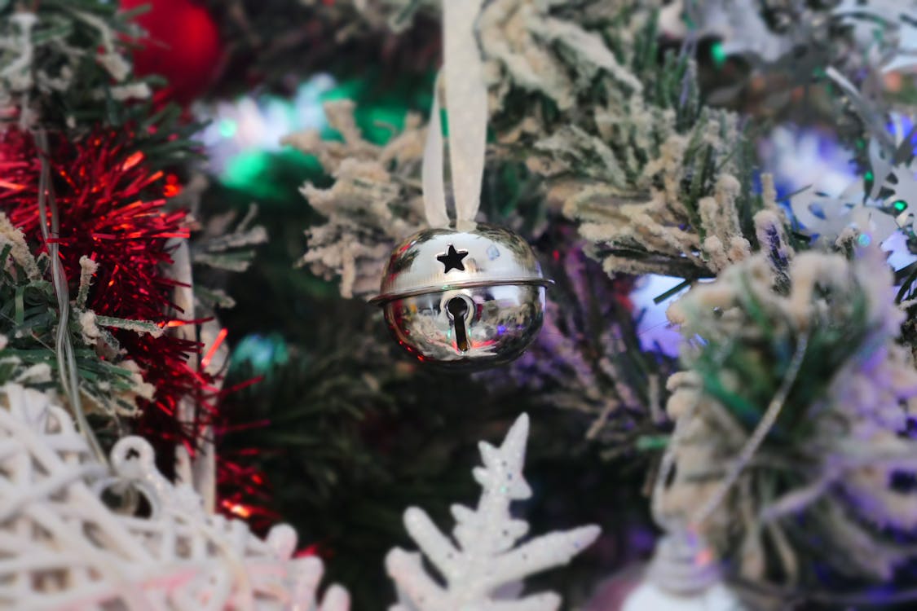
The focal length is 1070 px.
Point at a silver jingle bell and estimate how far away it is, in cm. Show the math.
Pixel: (464, 295)
Opposite edges: (372, 299), (543, 299)
Size in the image = 543 - 372 = 171 px
Physical size ≈ 4.8 cm
Distance from the camera = focal length * physical size / size in the image = 1070 * 4.8 / 171 = 30.0 cm
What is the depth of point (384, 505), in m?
0.397
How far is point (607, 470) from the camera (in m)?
0.424
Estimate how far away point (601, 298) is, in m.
0.355
